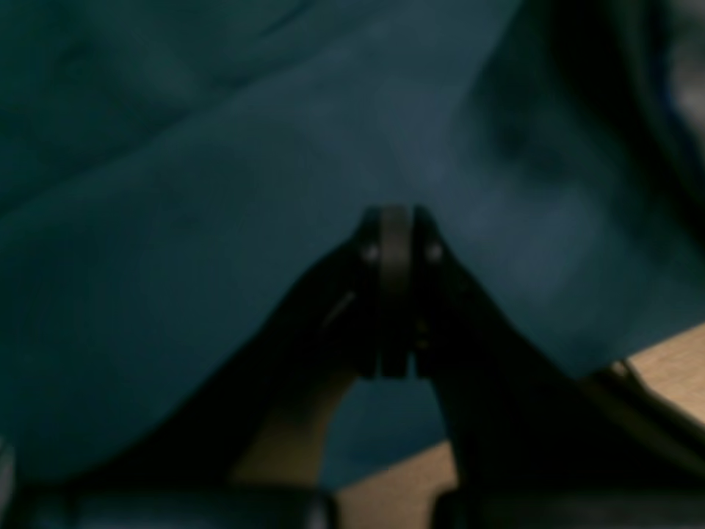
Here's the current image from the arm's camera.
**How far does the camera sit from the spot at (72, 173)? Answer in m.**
0.174m

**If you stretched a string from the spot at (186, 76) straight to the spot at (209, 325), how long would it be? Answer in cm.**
9.8cm

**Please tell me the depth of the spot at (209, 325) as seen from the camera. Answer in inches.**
6.8in

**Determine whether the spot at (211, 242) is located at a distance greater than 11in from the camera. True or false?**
false

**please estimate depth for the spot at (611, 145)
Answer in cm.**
14.0cm

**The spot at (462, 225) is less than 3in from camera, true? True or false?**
false

